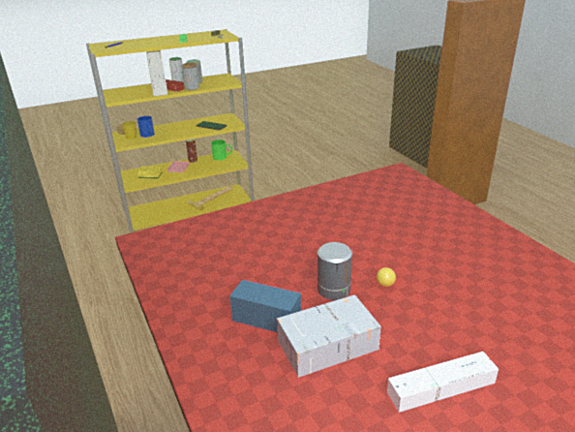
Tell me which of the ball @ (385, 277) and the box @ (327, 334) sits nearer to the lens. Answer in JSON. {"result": "box"}
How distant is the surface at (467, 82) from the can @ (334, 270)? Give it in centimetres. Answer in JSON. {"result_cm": 170.4}
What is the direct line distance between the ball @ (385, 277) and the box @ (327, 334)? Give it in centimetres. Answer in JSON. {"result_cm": 25.0}
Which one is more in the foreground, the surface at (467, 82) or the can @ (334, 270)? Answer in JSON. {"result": "can @ (334, 270)"}
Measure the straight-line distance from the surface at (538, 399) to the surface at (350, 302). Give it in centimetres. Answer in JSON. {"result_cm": 36.9}
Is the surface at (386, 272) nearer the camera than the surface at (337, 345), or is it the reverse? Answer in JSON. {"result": "surface at (337, 345)"}
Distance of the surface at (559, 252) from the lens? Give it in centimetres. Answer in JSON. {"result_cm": 243.7}
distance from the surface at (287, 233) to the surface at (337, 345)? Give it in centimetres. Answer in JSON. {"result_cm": 47.5}
